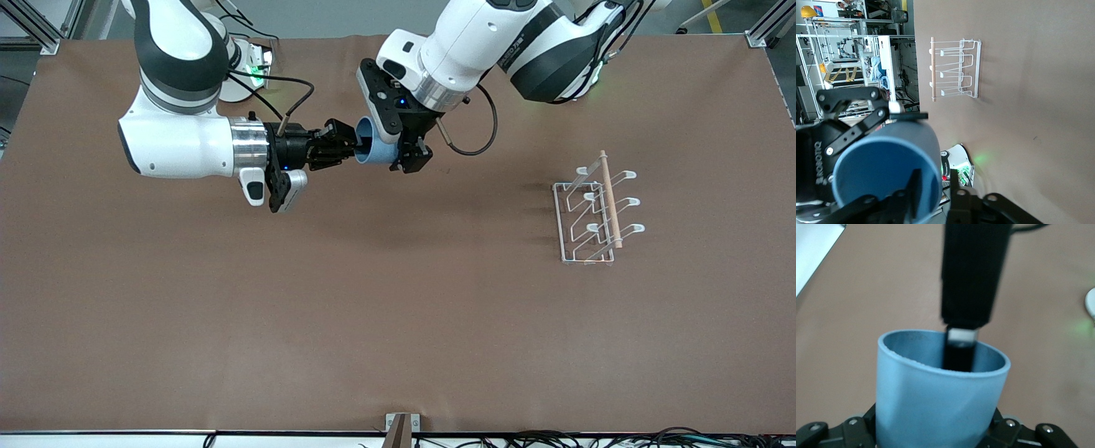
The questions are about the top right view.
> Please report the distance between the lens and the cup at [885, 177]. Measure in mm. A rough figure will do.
about 173 millimetres
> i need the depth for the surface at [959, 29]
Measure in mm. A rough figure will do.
about 787 millimetres
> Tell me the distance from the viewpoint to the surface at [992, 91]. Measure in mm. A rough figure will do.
about 684 millimetres
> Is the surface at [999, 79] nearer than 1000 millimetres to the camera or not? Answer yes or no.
yes
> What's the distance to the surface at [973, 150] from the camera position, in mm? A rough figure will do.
about 885 millimetres
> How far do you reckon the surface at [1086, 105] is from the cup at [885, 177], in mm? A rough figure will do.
about 458 millimetres
